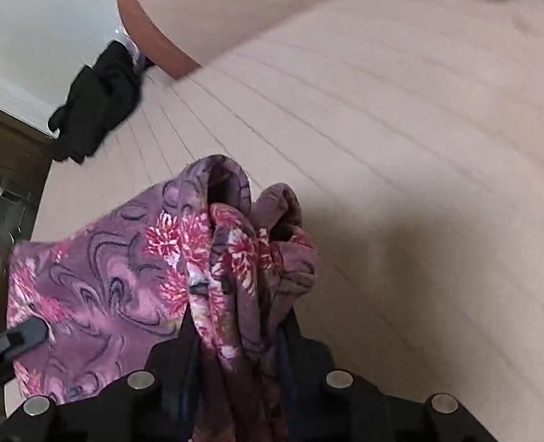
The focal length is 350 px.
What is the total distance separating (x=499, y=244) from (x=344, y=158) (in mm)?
127

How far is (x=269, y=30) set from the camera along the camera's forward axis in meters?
0.398

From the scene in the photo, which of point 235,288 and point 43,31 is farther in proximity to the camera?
point 43,31

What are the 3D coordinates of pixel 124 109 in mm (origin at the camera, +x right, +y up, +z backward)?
(-263, 203, -570)

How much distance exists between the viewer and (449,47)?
223 mm

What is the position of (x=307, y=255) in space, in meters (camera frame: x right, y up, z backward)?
(0.012, -0.012, -0.121)

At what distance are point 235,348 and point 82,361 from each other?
3.77 inches

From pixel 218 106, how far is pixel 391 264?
0.281 m

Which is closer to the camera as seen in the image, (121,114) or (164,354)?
(164,354)

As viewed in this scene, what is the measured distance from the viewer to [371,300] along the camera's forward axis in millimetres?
197

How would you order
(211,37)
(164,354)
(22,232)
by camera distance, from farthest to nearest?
(22,232)
(211,37)
(164,354)

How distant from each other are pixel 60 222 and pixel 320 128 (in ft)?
1.814

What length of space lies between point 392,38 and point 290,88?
0.110m

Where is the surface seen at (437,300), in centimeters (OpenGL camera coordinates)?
(9.1, -4.3, -17.3)

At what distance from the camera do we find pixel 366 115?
0.252 m

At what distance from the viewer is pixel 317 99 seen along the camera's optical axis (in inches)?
11.48

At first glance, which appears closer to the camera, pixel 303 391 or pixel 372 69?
pixel 303 391

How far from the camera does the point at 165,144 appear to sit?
1.413ft

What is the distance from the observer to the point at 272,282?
0.109m

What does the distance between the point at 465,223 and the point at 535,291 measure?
0.058 meters

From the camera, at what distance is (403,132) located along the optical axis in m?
0.227

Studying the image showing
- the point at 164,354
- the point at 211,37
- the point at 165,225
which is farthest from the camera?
the point at 211,37

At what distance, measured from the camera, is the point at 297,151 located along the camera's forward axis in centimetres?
28.1
